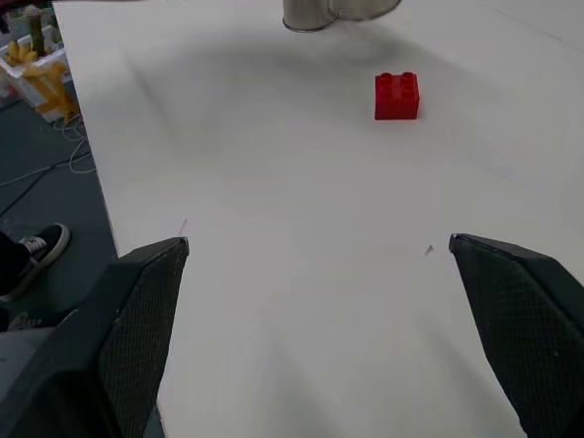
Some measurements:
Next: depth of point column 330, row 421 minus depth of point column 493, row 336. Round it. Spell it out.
three inches
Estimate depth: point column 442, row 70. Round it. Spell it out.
thirteen inches
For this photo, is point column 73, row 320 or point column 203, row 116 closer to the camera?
point column 73, row 320
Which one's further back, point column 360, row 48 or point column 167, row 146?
point column 360, row 48
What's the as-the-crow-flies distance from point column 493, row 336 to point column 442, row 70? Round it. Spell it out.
eleven inches
